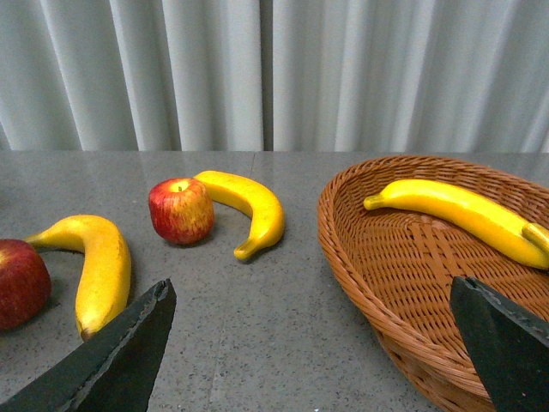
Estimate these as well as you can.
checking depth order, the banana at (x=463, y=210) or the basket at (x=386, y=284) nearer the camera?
basket

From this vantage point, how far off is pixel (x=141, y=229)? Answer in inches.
16.1

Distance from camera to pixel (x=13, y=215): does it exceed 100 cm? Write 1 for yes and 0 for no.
0

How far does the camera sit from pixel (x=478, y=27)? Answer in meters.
0.573

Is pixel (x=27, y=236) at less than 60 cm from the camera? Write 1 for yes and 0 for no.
1

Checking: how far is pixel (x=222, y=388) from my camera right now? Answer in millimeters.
238

